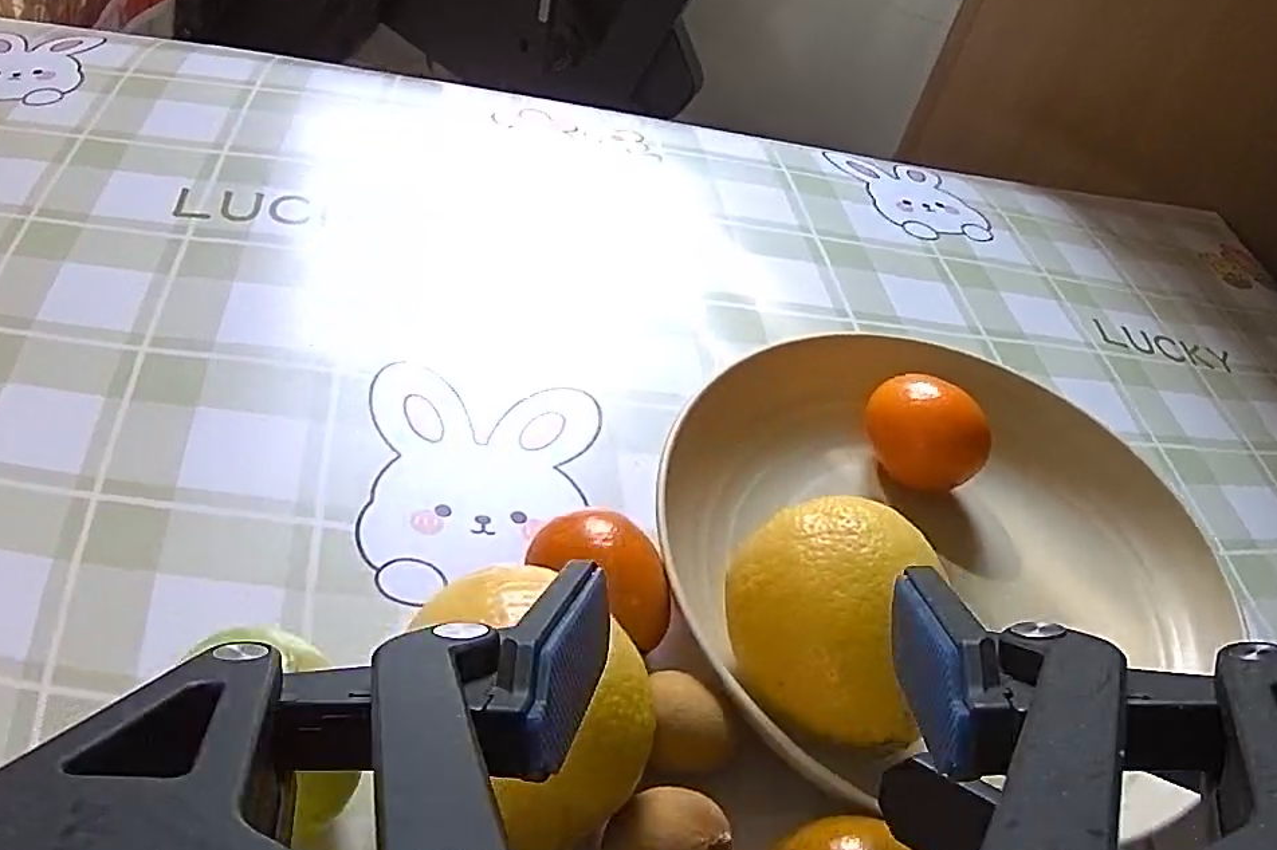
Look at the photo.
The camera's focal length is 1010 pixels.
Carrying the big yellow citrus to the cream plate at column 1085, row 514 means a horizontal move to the right in the frame.
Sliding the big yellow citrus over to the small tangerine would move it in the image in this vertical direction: up.
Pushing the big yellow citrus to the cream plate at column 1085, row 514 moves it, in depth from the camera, farther
